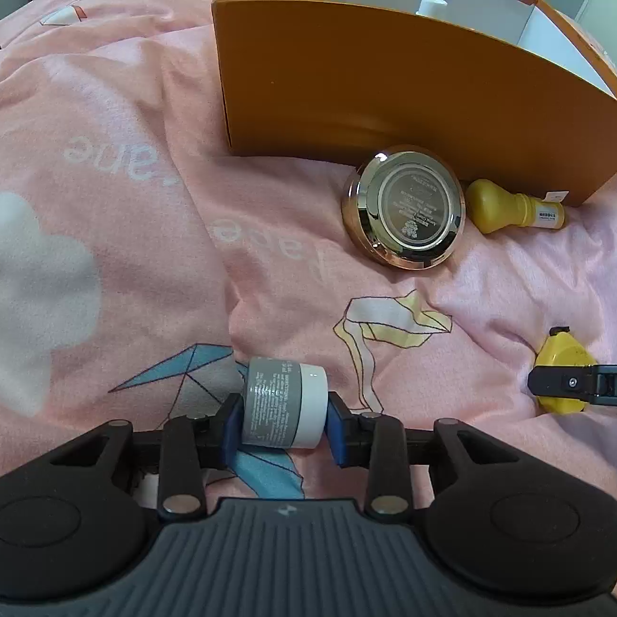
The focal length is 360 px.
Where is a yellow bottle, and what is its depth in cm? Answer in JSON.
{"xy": [511, 208], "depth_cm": 20.3}
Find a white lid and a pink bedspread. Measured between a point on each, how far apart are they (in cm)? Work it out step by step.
White lid: at (312, 406), depth ≈ 12.9 cm
Pink bedspread: at (95, 141), depth ≈ 13.7 cm
Offset in the image plane ≈ 15.5 cm
Depth offset = 13.7 - 12.9 = 0.8 cm
Distance = sqrt(offset in the image plane^2 + depth offset^2) = sqrt(15.5^2 + 0.8^2) = 15.5 cm
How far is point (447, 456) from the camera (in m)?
0.076
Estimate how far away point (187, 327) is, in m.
0.143
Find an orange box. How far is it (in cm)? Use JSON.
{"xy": [403, 86], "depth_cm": 15.2}
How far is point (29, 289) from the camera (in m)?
0.102
